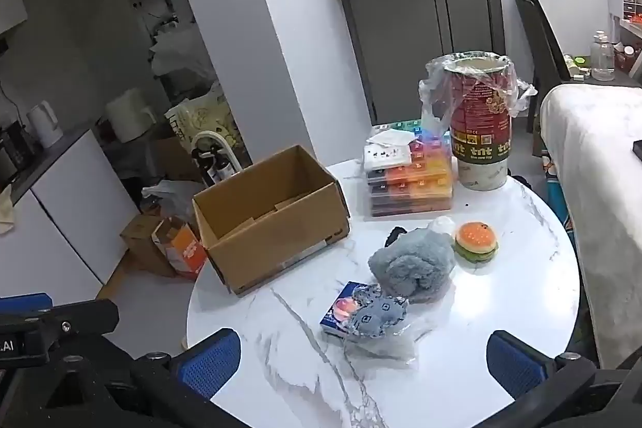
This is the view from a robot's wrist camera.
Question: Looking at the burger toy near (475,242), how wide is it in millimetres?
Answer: about 58 millimetres

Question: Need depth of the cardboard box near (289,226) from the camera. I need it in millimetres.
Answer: about 514 millimetres

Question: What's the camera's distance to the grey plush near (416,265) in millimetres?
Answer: about 424 millimetres

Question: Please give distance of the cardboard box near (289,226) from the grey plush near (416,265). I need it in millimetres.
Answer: about 188 millimetres

